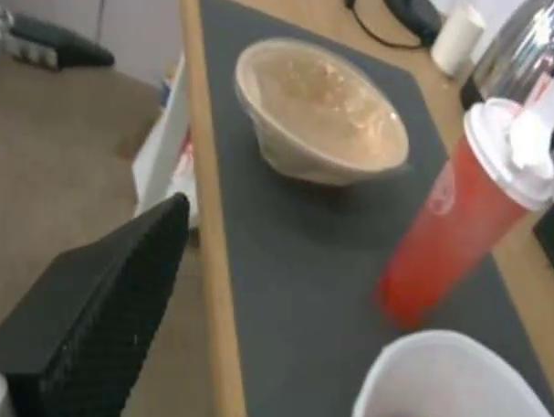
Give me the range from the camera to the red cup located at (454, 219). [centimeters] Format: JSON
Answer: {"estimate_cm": 37.4}
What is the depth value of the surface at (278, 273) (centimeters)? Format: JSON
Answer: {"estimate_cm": 43.2}
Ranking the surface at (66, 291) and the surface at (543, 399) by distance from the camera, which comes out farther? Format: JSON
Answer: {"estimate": "surface at (543, 399)"}
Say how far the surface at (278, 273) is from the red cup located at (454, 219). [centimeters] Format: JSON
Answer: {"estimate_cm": 16.9}
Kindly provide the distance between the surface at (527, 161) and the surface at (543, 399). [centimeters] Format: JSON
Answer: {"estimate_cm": 29.6}
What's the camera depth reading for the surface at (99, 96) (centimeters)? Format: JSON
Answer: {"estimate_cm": 156.9}
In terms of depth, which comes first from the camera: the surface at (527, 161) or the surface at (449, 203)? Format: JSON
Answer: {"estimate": "surface at (527, 161)"}
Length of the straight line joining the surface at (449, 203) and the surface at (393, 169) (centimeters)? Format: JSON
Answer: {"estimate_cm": 11.3}
